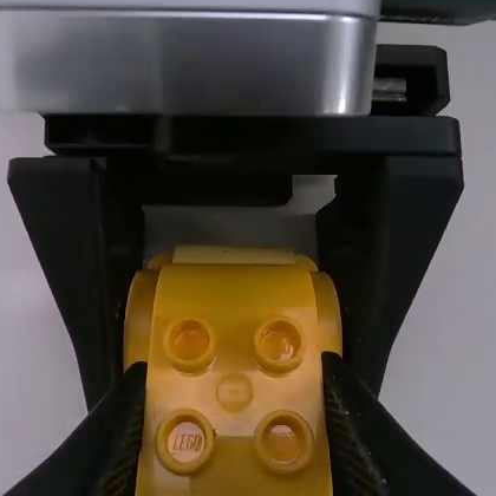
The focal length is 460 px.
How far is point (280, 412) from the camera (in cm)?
8.1
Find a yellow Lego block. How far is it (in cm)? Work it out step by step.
Position in the image: (241, 330)
Edges: (148, 371), (320, 371)
Apparent size = 320 - 148 = 172 px
True size ≈ 3.2 cm
Distance from the camera = focal length · true size / apparent size = 460 · 3.2 / 172 = 8.6 cm
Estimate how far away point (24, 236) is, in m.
0.162
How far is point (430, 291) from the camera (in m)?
0.157
